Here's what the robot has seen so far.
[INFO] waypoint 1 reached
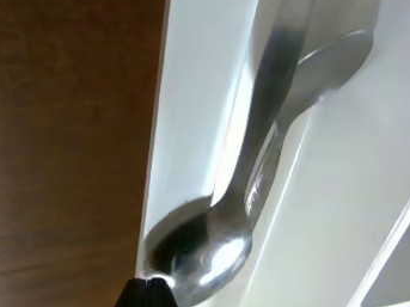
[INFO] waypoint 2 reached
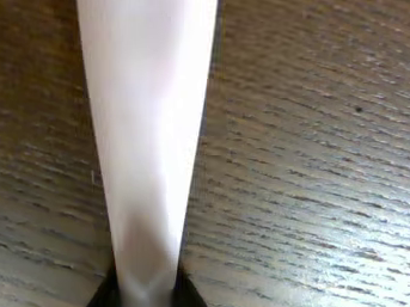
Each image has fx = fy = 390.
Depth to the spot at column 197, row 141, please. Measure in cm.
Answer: 7.8 centimeters
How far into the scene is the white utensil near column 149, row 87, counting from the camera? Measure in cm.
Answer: 6.7 centimeters
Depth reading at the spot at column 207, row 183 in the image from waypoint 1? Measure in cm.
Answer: 9.5 centimeters
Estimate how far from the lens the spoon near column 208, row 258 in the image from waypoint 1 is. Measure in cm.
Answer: 10.7 centimeters
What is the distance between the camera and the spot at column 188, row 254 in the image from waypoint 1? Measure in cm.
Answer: 10.4 centimeters
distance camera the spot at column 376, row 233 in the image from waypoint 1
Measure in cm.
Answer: 14.5 centimeters
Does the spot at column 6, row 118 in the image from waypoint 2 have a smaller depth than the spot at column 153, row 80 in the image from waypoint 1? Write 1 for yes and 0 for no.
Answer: 1
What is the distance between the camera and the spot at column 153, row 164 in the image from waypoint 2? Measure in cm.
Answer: 7.4 centimeters
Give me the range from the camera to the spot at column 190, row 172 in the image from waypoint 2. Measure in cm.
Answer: 7.9 centimeters
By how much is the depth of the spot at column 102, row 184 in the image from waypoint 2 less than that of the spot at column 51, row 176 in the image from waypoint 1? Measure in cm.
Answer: 5.2 centimeters
